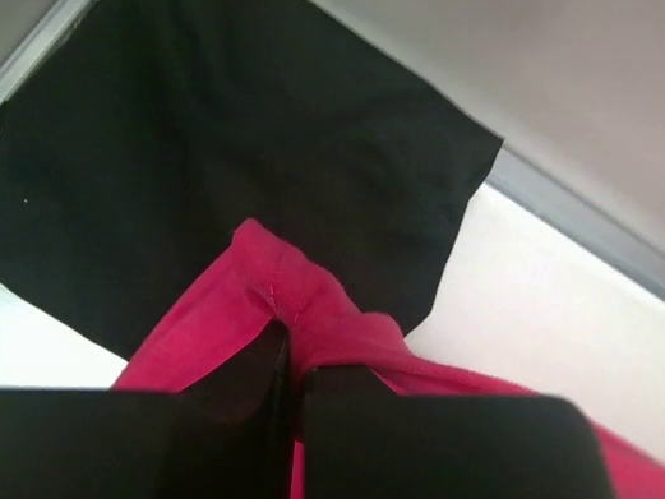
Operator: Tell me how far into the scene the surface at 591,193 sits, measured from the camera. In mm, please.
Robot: Its depth is about 335 mm.
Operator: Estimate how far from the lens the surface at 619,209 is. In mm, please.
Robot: That's 336 mm.
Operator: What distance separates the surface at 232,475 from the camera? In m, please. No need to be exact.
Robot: That's 0.05 m.
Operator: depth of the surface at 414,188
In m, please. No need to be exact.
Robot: Around 0.26 m.
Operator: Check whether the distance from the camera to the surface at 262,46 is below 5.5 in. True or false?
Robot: False
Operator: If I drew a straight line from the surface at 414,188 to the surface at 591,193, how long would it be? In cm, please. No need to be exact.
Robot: approx 15 cm
